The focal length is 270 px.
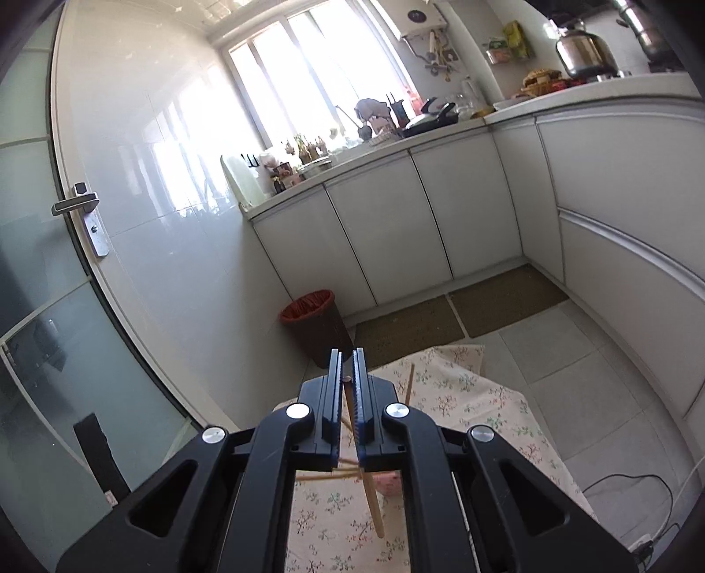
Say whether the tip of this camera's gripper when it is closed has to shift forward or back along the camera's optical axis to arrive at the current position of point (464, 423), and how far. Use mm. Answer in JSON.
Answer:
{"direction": "forward", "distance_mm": 298}

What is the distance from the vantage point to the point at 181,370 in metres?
0.49

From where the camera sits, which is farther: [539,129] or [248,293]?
[248,293]

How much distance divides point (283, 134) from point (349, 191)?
3.059 ft

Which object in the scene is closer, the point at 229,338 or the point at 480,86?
the point at 229,338

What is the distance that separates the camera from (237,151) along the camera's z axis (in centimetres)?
126.6

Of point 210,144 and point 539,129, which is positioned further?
point 210,144

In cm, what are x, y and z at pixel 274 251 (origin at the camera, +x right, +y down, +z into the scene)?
(-35.4, -19.6, 126.9)

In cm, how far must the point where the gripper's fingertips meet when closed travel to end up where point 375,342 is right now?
112.5

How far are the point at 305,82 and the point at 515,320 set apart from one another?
188.6 cm

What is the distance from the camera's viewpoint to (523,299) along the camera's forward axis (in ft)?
3.27

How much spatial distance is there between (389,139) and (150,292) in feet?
4.54

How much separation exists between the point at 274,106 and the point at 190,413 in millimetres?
1889

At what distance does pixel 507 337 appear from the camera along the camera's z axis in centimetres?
87.7

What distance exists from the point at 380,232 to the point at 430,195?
10.85 inches

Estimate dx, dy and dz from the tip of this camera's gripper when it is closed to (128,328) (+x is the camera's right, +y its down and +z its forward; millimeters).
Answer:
(-425, 35, 266)

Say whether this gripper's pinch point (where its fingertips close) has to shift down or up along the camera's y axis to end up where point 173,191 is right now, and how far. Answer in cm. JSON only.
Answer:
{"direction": "up", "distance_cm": 38.7}

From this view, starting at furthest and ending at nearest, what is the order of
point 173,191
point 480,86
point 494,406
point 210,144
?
point 480,86, point 210,144, point 173,191, point 494,406

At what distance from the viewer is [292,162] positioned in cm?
161.1

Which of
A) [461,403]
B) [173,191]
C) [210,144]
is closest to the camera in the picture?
[461,403]

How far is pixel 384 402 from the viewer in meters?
0.09

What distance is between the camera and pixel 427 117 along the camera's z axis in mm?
1085

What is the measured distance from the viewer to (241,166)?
1.24 meters

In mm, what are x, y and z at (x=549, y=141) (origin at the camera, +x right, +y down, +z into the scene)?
(615, -458, 561)

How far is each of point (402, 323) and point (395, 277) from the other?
219mm

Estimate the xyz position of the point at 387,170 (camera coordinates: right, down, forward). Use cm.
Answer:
(16.4, -51.1, 105.7)

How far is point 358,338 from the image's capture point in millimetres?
1318
